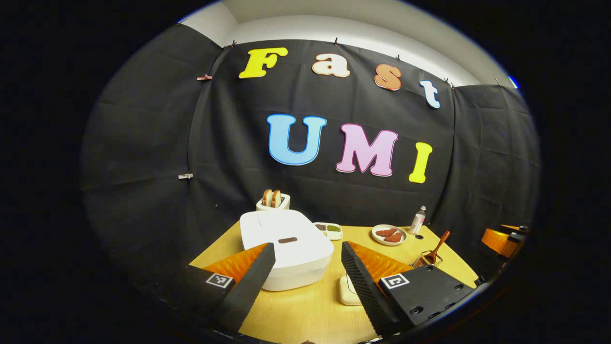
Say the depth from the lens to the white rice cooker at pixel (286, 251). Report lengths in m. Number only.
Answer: 0.326
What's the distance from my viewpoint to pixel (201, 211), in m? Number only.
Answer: 0.839
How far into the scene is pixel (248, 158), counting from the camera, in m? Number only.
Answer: 0.870
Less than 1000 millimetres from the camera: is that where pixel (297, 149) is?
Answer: yes
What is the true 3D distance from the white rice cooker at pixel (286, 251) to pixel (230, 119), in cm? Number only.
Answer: 87.0
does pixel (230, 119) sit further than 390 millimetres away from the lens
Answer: yes
